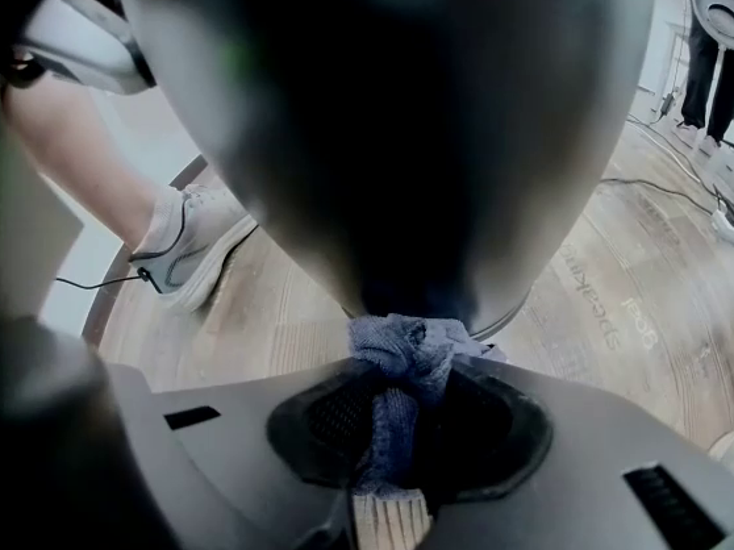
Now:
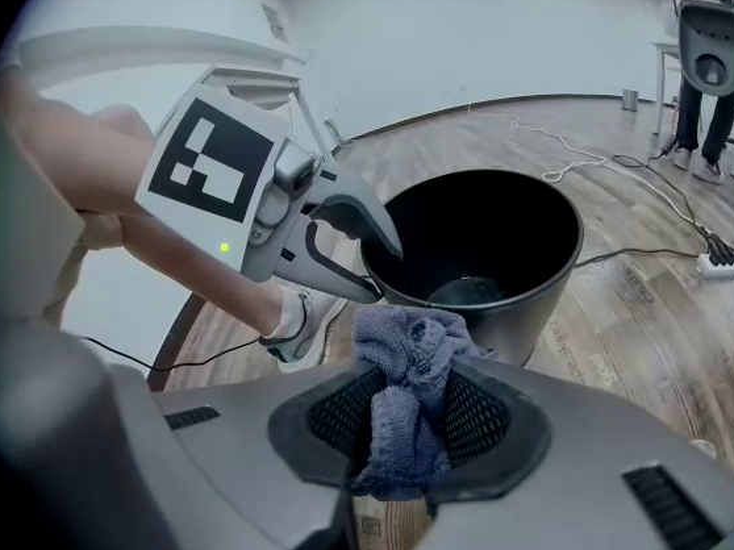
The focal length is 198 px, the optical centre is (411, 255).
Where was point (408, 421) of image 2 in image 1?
on the gripper
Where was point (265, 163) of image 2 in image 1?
moved
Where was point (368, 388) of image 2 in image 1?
on the gripper
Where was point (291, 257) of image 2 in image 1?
moved
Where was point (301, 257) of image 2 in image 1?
moved
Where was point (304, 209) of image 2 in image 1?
moved
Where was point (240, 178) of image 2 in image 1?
out of view
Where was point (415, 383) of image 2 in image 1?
on the gripper
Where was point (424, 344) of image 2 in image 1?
on the gripper
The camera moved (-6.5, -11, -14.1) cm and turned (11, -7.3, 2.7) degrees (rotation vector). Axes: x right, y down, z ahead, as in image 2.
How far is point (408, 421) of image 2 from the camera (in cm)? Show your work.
Match in image 1: it moves with the camera, so can't triangulate
Estimated depth ≈ 6.9 cm
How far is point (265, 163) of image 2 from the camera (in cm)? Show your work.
Match in image 1: it moved, so can't triangulate
Estimated depth ≈ 9.0 cm
